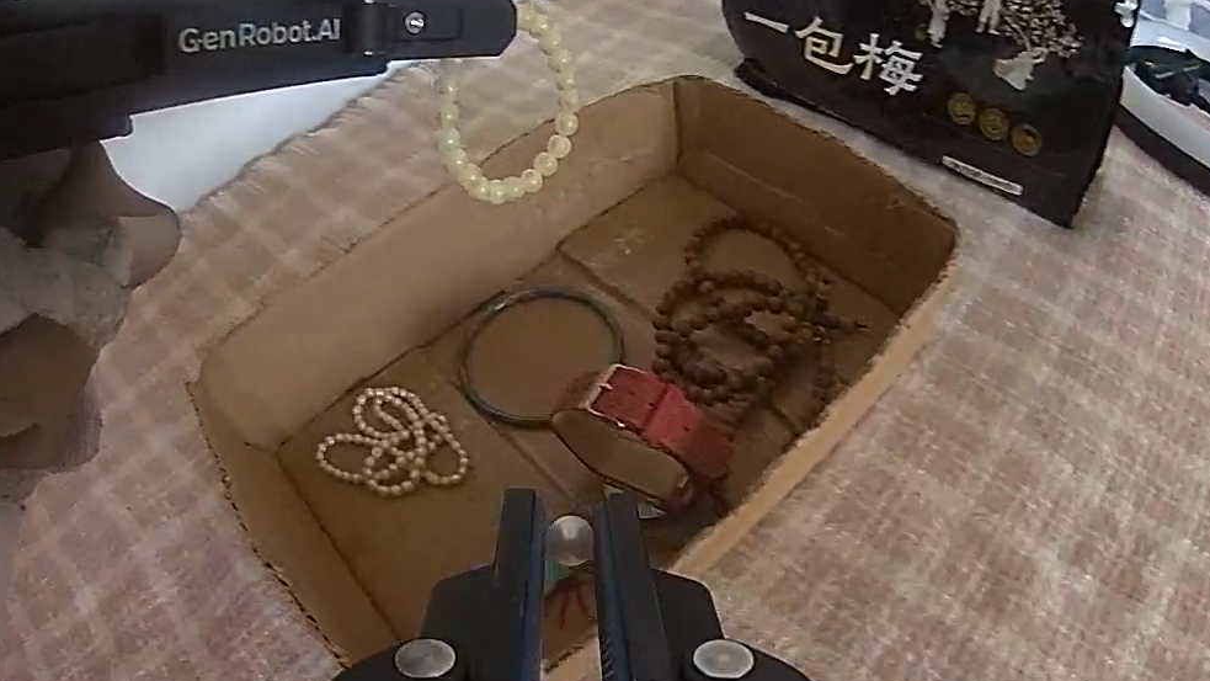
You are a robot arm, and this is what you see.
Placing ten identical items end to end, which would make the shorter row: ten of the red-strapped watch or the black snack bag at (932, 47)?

the red-strapped watch

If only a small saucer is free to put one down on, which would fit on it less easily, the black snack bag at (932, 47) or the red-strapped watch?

the black snack bag

